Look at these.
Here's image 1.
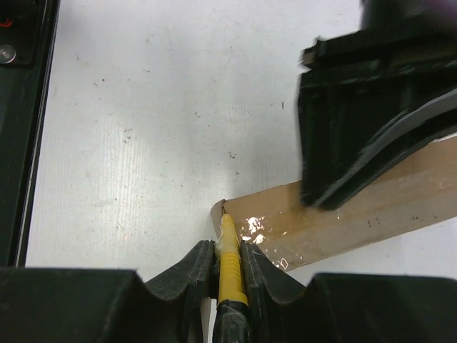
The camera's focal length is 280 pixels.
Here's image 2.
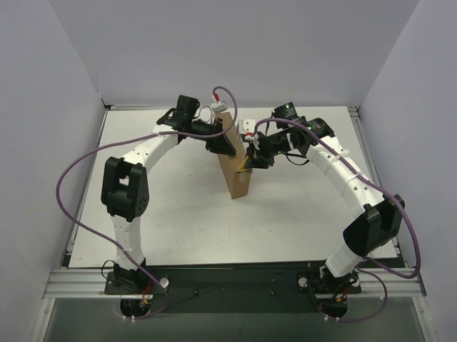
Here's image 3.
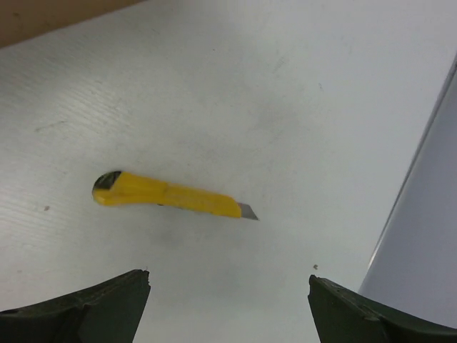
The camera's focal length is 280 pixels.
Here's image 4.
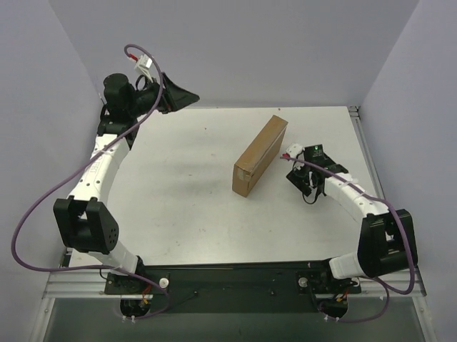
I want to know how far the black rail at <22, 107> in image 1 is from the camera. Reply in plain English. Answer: Relative to the camera, the black rail at <22, 107> in image 1 sits at a depth of 38.7 cm.
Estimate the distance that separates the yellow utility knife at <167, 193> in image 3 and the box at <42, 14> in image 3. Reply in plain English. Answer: The estimated distance from the box at <42, 14> in image 3 to the yellow utility knife at <167, 193> in image 3 is 14.9 cm.
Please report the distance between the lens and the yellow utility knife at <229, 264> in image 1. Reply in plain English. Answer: The depth of the yellow utility knife at <229, 264> in image 1 is 10.1 cm.
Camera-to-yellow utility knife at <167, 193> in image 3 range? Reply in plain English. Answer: The distance from the camera to the yellow utility knife at <167, 193> in image 3 is 23.2 cm.
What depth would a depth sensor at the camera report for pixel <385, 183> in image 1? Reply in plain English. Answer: The range from the camera to pixel <385, 183> in image 1 is 19.4 cm.
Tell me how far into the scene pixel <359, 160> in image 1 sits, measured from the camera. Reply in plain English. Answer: The distance between the lens and pixel <359, 160> in image 1 is 15.1 cm.
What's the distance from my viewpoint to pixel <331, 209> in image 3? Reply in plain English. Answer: The distance from the camera to pixel <331, 209> in image 3 is 33.0 cm.
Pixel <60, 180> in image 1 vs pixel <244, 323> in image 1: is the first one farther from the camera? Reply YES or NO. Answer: YES.
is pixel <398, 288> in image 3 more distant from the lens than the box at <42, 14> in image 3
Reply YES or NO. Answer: YES.
